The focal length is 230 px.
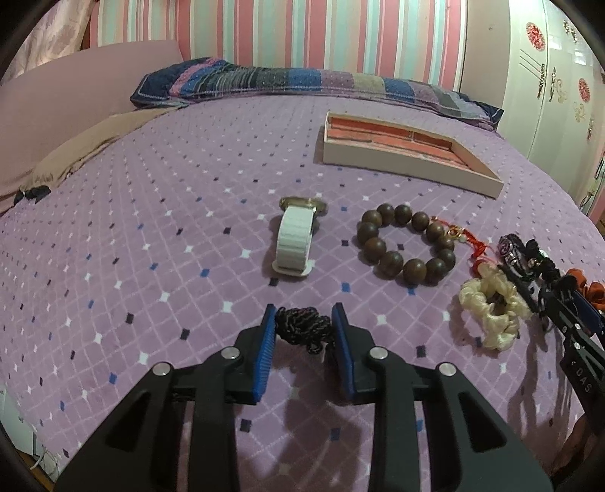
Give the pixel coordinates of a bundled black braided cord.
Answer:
(303, 327)

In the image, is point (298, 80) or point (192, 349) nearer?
point (192, 349)

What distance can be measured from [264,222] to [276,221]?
1.1 centimetres

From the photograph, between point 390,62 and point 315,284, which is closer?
point 315,284

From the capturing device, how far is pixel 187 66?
1034 mm

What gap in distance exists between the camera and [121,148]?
1.529ft

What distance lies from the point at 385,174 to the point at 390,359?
29.9cm

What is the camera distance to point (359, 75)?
93.3cm

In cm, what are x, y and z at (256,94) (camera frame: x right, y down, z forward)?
(-22.7, -75.7, 95.0)

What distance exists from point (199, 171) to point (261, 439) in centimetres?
32.6

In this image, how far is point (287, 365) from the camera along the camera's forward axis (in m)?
0.128

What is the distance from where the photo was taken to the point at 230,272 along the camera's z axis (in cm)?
17.1

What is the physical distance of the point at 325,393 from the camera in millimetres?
116

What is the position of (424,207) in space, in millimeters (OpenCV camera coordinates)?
(147, -50, 250)

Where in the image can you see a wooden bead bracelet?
[382,261]

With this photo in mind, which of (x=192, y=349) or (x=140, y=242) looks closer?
(x=192, y=349)

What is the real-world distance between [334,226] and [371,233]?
4.0 cm

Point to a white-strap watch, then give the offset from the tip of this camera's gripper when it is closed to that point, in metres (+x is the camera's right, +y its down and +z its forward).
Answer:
(295, 238), offset (-0.005, -0.041, 0.023)

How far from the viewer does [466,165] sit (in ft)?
1.316

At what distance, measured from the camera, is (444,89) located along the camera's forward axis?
111.1 centimetres
